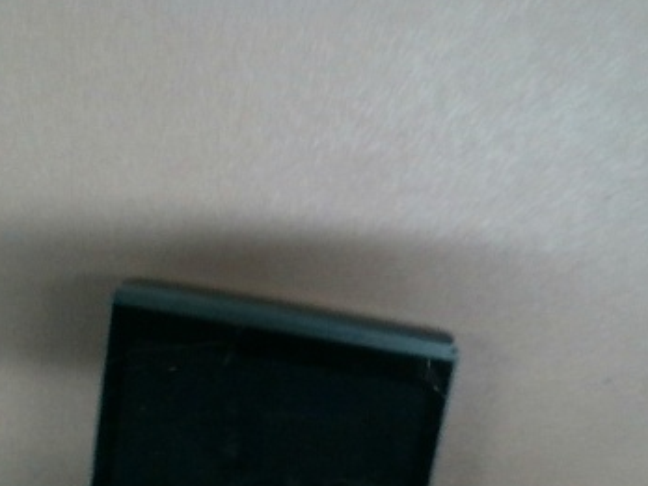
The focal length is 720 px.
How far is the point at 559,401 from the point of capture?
0.162 meters

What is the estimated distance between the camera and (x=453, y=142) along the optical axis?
0.160 m

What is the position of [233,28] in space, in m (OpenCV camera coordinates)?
(-0.019, -0.046, 0.160)

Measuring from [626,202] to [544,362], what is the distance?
0.040 metres

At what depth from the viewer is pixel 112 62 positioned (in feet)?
0.528

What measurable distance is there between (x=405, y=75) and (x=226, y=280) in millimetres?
60

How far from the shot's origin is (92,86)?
161 mm

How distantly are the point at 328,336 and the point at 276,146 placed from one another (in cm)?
4.5

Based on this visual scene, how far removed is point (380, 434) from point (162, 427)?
0.147 ft

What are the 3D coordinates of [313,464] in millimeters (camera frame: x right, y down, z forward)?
(-2, 46, 146)

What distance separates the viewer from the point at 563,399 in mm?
162

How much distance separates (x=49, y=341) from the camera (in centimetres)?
16.4

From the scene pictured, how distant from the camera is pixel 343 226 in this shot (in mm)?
161

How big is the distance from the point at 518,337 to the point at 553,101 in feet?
0.172

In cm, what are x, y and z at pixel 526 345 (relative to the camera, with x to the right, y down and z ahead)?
(4.6, 2.3, 16.1)

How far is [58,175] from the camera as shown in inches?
6.40

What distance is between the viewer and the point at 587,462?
0.162 meters
